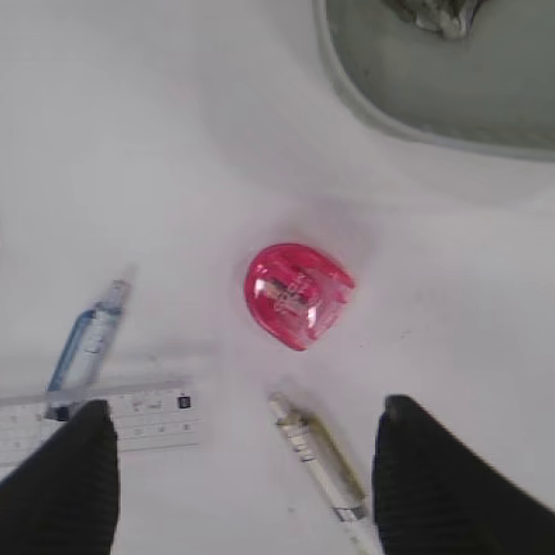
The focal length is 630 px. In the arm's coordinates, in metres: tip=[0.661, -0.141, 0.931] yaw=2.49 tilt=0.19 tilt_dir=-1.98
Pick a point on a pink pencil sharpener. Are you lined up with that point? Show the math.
Pink pencil sharpener: pixel (296, 289)
Spot straight below the gripper: (252, 272)
Offset right in the picture ≈ 0.017 m
Offset up in the picture ≈ -0.006 m
Picture right, in the arm's axes = (cos(yaw), sin(yaw)) = (cos(2.49), sin(2.49)) = (-0.795, 0.606)
Picture up, in the arm's axes = (-sin(yaw), cos(yaw)) = (-0.606, -0.795)
Move = offset right × picture right + offset up × picture up = 0.017 × (-0.795, 0.606) + (-0.006) × (-0.606, -0.795) = (-0.010, 0.015) m
Target = tip + move = (0.661, -0.141) + (-0.010, 0.015) = (0.651, -0.126) m
Length of the move = √((-0.010)² + 0.015²) = 0.018 m
Lined up (within 0.02 m)? 0.018 < 0.02, so yes
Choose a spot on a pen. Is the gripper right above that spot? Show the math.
Pen: pixel (302, 429)
Spot straight below the gripper: (252, 272)
Offset right in the picture ≈ 0.020 m
Offset up in the picture ≈ -0.066 m
Picture right, in the arm's axes = (cos(yaw), sin(yaw)) = (cos(2.49), sin(2.49)) = (-0.795, 0.606)
Picture up, in the arm's axes = (-sin(yaw), cos(yaw)) = (-0.606, -0.795)
Move = offset right × picture right + offset up × picture up = 0.020 × (-0.795, 0.606) + (-0.066) × (-0.606, -0.795) = (0.024, 0.065) m
Target = tip + move = (0.661, -0.141) + (0.024, 0.065) = (0.685, -0.076) m
Length of the move = √(0.024² + 0.065²) = 0.069 m
Lined up (within 0.02 m)? 0.069 ≥ 0.02, so no
